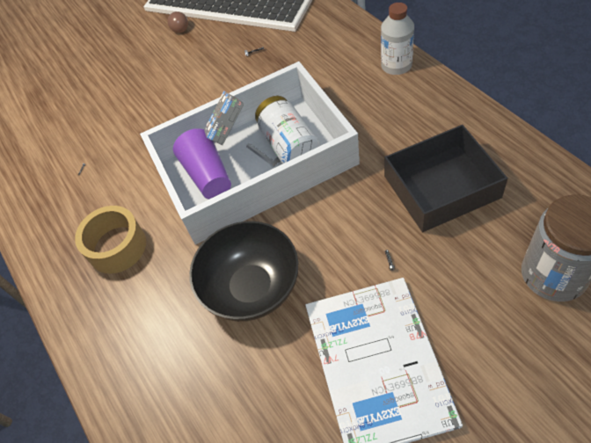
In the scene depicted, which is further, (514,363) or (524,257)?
(524,257)

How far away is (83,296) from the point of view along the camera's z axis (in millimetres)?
877

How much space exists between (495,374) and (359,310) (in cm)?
19.1

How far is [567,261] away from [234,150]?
55.7 cm

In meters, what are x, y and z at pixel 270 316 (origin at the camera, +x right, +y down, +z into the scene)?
(-0.036, 0.137, 0.819)

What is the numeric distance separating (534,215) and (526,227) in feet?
0.08

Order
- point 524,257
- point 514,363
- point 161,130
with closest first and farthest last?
point 514,363 < point 524,257 < point 161,130

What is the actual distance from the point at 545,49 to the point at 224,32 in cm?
163.2

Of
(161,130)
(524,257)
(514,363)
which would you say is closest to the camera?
(514,363)

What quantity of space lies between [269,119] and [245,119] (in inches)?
3.97

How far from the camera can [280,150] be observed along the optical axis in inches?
35.98

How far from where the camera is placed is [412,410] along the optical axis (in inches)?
28.10

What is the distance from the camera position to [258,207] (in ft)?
2.98

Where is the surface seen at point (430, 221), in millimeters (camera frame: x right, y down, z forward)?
(199, 1, 847)

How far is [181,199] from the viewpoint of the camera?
95.4 cm

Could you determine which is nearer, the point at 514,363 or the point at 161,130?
the point at 514,363

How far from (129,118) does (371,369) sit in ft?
2.16

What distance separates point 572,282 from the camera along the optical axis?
28.60 inches

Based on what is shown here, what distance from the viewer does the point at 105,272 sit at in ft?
2.93

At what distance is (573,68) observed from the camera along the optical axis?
7.329 ft

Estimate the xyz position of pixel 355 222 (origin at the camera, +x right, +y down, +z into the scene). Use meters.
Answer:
(0.093, 0.002, 0.888)

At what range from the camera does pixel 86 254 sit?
861mm
